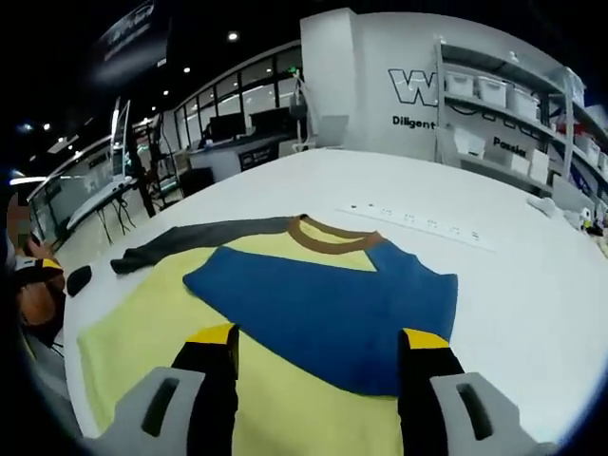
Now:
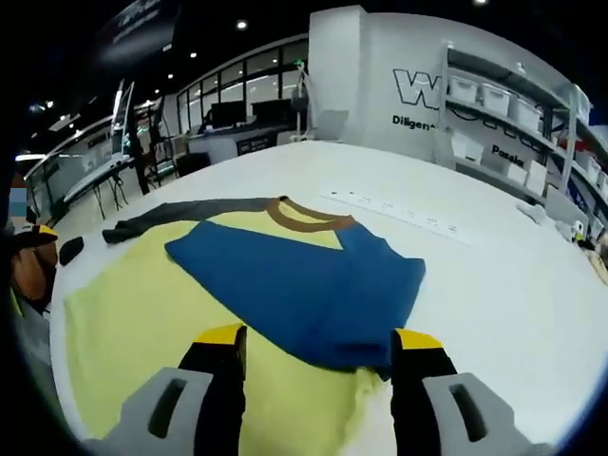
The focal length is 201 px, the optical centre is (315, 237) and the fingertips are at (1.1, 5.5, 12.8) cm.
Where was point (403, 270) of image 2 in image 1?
[439, 288]
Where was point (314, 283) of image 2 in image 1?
[353, 312]
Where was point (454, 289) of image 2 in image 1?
[486, 301]
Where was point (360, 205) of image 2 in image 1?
[381, 218]
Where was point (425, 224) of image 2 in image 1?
[447, 233]
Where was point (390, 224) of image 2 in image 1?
[414, 236]
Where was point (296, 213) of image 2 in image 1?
[320, 232]
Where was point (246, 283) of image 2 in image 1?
[279, 318]
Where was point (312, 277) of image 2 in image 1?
[349, 306]
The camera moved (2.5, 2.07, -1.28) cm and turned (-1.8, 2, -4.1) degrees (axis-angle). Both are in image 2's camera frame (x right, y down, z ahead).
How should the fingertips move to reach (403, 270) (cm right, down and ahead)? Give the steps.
Same point in image 1: (439, 288)
Lens distortion: too large to triangulate
Depth ≈ 19.9 cm
Right of the camera ≈ 9.5 cm
Down from the camera ≈ 3.5 cm
Offset = (right, down, depth) - fingertips = (9.5, 3.5, 19.9) - (1.1, 5.5, 12.8) = (8.4, -2.0, 7.1) cm
Between the fingers? no
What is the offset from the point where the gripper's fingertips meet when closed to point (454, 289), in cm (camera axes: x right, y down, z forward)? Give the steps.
Same point in image 1: (486, 301)
Lens distortion: too large to triangulate
Depth ≈ 17.9 cm
Right of the camera ≈ 15.5 cm
Down from the camera ≈ 5.7 cm
Offset = (right, down, depth) - fingertips = (15.5, 5.7, 17.9) - (1.1, 5.5, 12.8) = (14.4, 0.2, 5.1) cm
Between the fingers? no
